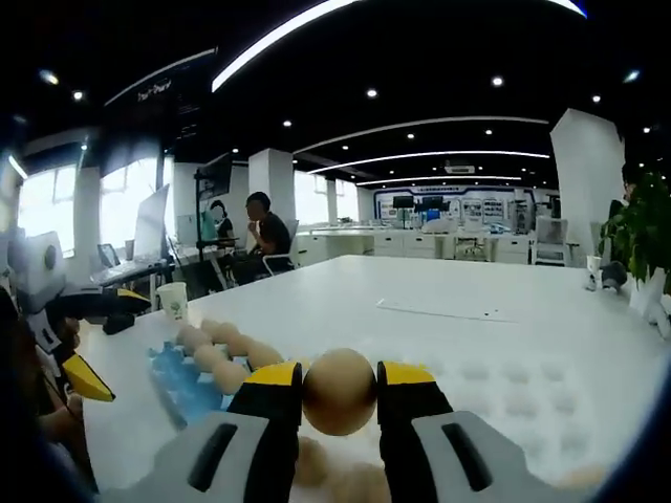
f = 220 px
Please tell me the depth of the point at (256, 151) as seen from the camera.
4.239 meters.
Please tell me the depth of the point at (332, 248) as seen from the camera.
3.376 meters.
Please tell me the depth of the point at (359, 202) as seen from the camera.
6.438 meters.
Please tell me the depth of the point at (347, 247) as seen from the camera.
3.660 meters.
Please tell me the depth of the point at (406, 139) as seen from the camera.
4.320 meters.
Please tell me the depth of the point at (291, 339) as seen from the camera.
0.343 meters.
